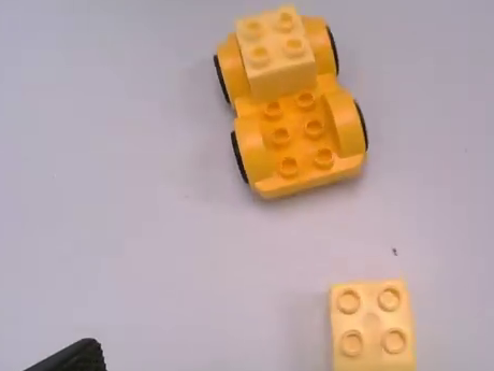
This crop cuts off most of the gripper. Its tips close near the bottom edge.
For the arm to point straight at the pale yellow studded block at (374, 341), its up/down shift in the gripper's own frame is 4.3 cm down.
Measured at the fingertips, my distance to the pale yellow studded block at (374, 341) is 7.1 cm.
